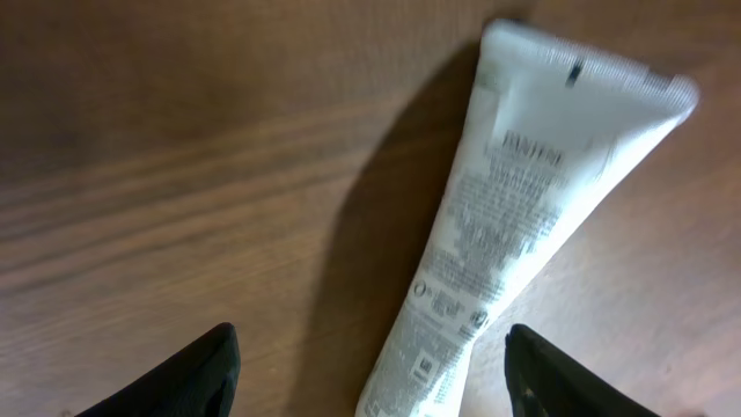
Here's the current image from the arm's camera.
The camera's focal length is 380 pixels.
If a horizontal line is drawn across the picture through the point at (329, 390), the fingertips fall above it.
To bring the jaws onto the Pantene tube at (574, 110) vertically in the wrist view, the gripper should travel 0.046 m up.
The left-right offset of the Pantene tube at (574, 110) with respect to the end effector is 0.076 m right.
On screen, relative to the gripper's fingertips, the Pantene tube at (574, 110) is higher.
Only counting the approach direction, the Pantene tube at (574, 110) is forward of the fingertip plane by 0.068 m.
